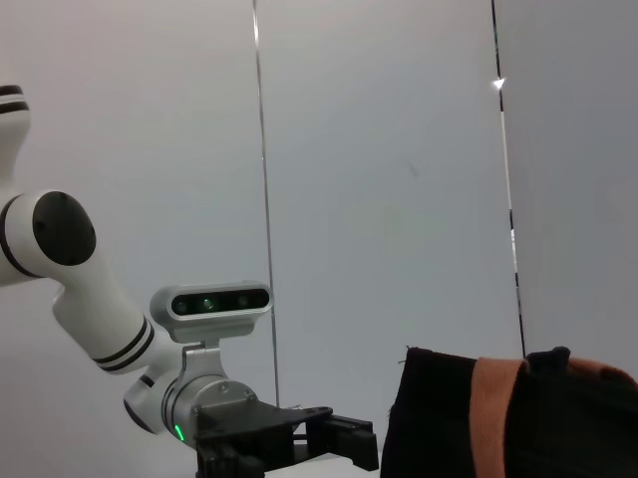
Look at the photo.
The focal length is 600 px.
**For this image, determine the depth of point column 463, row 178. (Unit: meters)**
0.964 m

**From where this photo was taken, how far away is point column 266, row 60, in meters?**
0.876 m

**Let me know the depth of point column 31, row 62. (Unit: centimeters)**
77.2 cm

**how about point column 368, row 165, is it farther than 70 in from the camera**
no

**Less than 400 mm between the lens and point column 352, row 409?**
no

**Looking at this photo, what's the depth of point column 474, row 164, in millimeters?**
973 mm

